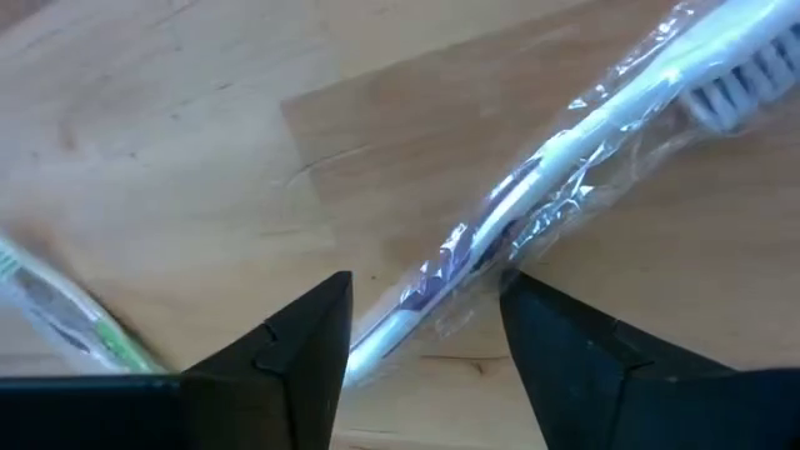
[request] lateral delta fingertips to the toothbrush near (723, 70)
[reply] My estimate is 4.8 centimetres to the right.
